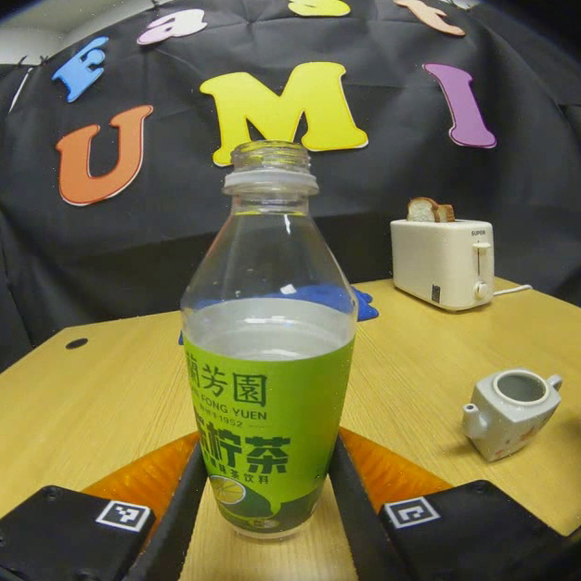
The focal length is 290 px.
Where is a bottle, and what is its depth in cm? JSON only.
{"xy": [270, 306], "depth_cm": 8.1}
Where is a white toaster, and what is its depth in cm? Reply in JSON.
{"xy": [444, 251], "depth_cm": 37.1}
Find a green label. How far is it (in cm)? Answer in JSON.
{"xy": [266, 402], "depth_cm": 8.2}
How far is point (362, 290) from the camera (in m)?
0.571
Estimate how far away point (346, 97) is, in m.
0.470
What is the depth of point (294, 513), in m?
0.106
